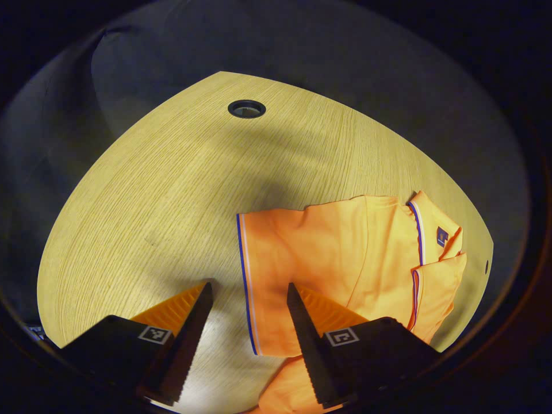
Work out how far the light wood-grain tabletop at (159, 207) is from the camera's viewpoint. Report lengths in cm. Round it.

Around 16 cm.

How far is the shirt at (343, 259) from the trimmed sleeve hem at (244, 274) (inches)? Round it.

About 4 in, straight-line.

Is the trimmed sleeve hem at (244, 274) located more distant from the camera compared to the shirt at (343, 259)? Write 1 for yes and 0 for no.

0

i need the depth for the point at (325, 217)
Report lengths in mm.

I'd say 184 mm.

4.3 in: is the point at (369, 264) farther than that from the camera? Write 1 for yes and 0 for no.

1

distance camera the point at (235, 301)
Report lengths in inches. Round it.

Its depth is about 5 in.

